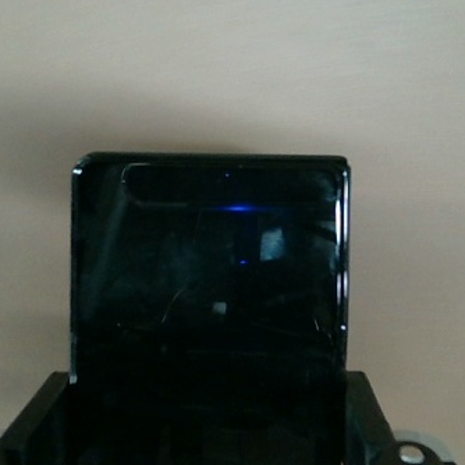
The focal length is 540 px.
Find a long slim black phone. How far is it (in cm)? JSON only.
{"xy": [210, 258], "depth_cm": 13.0}
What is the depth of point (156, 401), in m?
0.130
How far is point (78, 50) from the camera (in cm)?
20.0
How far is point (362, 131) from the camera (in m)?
0.210
